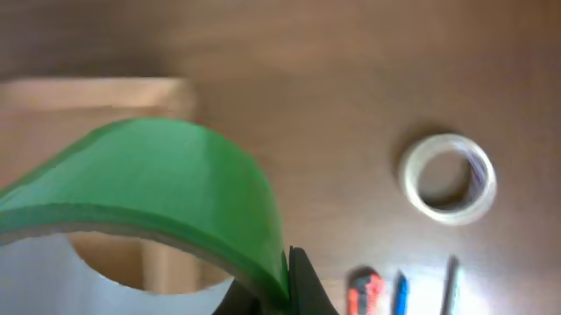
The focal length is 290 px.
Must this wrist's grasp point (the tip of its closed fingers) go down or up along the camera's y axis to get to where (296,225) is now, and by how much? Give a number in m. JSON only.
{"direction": "down", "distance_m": 0.049}

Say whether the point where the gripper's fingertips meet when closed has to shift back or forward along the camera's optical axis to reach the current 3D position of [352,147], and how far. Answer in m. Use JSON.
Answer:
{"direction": "forward", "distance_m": 0.241}

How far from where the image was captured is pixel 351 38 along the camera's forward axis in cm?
33.1

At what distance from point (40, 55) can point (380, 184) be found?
462 mm

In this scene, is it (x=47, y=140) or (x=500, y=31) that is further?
(x=47, y=140)

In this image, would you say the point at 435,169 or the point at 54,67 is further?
the point at 54,67

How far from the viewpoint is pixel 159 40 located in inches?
13.85

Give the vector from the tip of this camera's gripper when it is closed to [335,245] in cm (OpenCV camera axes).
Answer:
(6.9, 7.2, 24.8)

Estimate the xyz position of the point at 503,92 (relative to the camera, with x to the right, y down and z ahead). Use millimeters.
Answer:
(255, -73, 318)

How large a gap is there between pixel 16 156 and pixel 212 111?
276 millimetres

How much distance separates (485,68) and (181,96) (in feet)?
1.173

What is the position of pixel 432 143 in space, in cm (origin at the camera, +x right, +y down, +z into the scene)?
(17.0, -1.5, 31.1)

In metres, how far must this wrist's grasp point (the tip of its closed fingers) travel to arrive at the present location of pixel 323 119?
0.261

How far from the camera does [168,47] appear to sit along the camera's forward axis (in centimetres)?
35.1

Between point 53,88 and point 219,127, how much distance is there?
0.228 m

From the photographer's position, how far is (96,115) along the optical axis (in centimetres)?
36.3

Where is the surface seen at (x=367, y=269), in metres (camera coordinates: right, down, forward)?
(0.108, 0.136, 0.340)

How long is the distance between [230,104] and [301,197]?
0.142 meters

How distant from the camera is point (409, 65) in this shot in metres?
0.326

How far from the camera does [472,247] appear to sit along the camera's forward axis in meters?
0.328

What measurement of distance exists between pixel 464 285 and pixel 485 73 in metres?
0.247

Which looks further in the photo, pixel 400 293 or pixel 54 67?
pixel 54 67

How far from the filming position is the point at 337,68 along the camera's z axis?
1.095 feet

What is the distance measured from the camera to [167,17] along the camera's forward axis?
34.9cm

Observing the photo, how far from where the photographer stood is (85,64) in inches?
14.26
